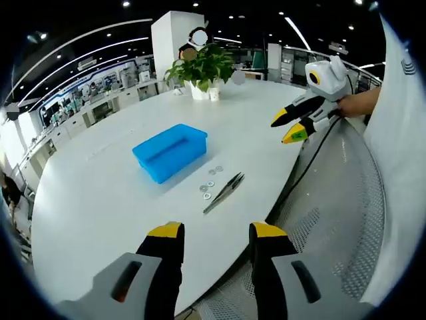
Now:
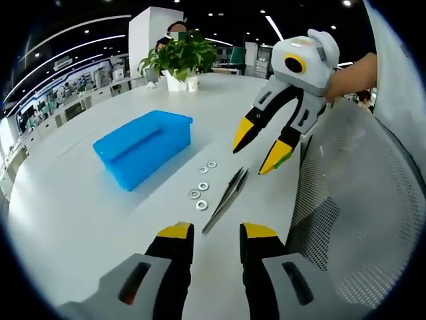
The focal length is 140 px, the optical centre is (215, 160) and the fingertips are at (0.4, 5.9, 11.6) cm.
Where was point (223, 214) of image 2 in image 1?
[220, 203]
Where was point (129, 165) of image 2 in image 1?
[160, 165]
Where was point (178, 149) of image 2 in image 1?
[196, 155]
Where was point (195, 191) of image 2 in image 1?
[204, 186]
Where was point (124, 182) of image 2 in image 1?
[156, 177]
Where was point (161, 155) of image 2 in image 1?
[184, 159]
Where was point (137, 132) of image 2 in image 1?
[166, 140]
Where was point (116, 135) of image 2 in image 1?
[150, 142]
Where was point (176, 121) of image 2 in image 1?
[196, 134]
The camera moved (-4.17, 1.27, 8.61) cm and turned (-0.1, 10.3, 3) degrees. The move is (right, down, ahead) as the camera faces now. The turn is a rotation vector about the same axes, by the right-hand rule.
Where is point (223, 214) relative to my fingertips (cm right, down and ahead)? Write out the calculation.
Match in image 1: (220, 203)
Lens distortion: small
With the camera's turn undone = (220, 203) rotated by (0.1, -10.3, -3) degrees = (197, 203)
Shift in x = 197 - 223 = -26 px
Pixels from centre = 197 - 215 = -18 px
Depth = (focal length × move right - pixels from centre × move ahead) / shift = (140 × (-4.17) - (-18) × 8.61) / (-26) = (-583.8 - (-154.98)) / (-26) = -428.82 / (-26) = 16.5 cm
Right of the camera ≈ 1.0 cm
Down from the camera ≈ 6.7 cm
From the fingertips = (right, down, depth) - fingertips = (1.0, 6.7, 16.5) - (0.4, 5.9, 11.6) = (0.6, 0.8, 4.9) cm
Is that point where the fingertips would close? no
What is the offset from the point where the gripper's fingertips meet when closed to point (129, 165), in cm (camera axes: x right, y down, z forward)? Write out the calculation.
Match in image 1: (160, 165)
Lens distortion: too large to triangulate
Estimated depth ≈ 16.2 cm
Right of the camera ≈ -11.5 cm
Down from the camera ≈ 0.7 cm
From the fingertips = (right, down, depth) - fingertips = (-11.5, 0.7, 16.2) - (0.4, 5.9, 11.6) = (-11.9, -5.2, 4.6) cm
Is that point where the fingertips would close? no
